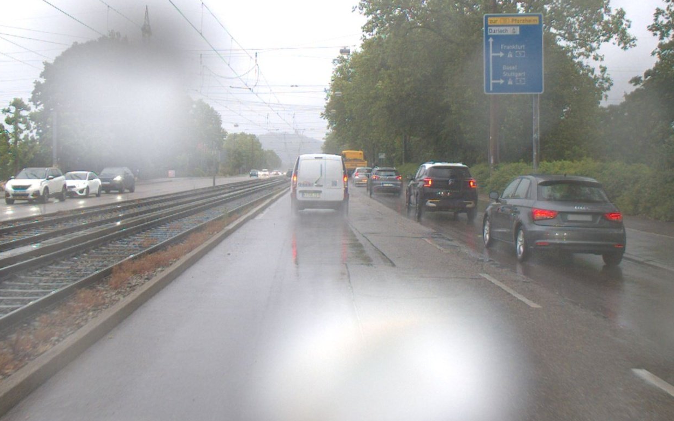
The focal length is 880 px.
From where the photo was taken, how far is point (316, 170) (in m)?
25.4

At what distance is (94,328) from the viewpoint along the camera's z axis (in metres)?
7.68

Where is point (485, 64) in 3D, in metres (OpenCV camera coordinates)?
(6.64, -6.23, 39.10)

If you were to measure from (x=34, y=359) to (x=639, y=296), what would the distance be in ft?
31.1

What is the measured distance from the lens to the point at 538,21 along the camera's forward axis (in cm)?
3889

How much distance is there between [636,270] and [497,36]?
26591mm

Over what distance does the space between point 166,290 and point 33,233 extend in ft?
42.0

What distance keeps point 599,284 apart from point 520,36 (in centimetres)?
2696

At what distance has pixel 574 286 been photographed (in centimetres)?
1364

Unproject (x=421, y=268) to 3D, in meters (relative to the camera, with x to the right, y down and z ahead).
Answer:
(1.25, 0.82, 13.13)

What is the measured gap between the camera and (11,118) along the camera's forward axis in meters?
67.4

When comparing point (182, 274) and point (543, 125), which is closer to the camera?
point (182, 274)

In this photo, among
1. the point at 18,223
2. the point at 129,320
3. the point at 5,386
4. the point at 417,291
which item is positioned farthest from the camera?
the point at 18,223

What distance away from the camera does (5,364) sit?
721 cm

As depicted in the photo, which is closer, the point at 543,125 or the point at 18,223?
the point at 18,223

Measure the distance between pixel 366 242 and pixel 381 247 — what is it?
4.49ft

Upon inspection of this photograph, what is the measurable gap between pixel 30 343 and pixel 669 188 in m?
20.7

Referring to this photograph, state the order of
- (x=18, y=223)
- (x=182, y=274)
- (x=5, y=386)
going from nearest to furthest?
1. (x=5, y=386)
2. (x=182, y=274)
3. (x=18, y=223)

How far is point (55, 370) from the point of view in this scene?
6.36 metres

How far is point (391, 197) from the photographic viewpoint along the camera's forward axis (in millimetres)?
44616

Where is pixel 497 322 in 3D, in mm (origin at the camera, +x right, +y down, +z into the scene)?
(1589, 1055, 8846)

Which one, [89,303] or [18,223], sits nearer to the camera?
[89,303]

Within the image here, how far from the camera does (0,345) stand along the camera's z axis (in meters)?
8.24
